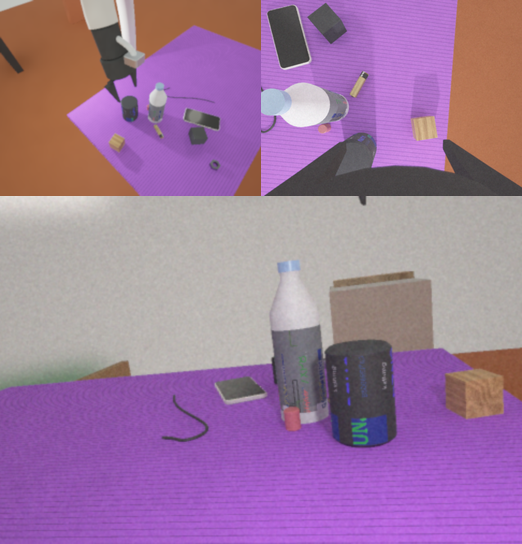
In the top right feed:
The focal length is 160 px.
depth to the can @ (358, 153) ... 28.1 cm
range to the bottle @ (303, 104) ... 21.6 cm
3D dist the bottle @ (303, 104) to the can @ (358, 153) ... 12.3 cm
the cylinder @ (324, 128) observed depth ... 36.5 cm
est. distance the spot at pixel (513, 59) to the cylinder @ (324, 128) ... 161.6 cm
